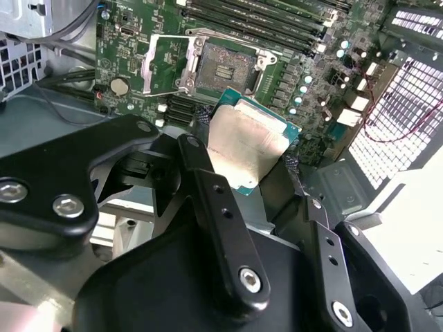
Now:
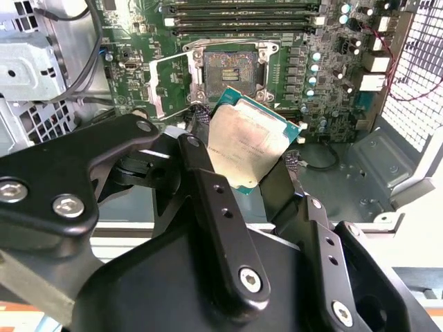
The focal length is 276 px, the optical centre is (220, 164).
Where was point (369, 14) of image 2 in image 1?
[362, 56]
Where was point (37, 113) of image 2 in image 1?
[6, 48]
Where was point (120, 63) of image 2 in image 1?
[116, 25]
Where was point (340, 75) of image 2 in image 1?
[323, 103]
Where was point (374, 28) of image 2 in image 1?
[364, 69]
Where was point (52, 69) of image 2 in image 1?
[43, 6]
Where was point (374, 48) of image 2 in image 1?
[358, 88]
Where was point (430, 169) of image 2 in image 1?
[381, 206]
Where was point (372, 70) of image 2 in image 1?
[351, 106]
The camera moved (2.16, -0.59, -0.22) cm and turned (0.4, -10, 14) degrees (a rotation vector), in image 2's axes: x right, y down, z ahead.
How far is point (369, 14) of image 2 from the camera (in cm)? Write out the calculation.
Same point in image 1: (362, 56)
Lens distortion: small
Without the rotation = (362, 56) rotated by (-0.4, 10, -14) degrees = (393, 6)
Disparity in x = 393 − 369 = 24 px
Pixels from centre = 393 − 220 = 173 px
Depth = (focal length × move right − pixels from centre × move ahead) / disparity = (276 × 2.16 − 173 × (-0.22)) / 24 = (596.16 − (-38.06)) / 24 = 634.22 / 24 = 26.4 cm
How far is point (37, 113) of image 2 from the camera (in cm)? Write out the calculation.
Same point in image 1: (6, 48)
Lens distortion: small
Without the rotation = (6, 48) rotated by (-0.4, 10, -14) degrees = (57, 107)
Disparity in x = 57 − 37 = 20 px
Pixels from centre = 57 − 220 = -163 px
Depth = (focal length × move right − pixels from centre × move ahead) / disparity = (276 × 2.16 − (-163) × (-0.22)) / 20 = (596.16 − 35.86) / 20 = 560.3 / 20 = 28.0 cm
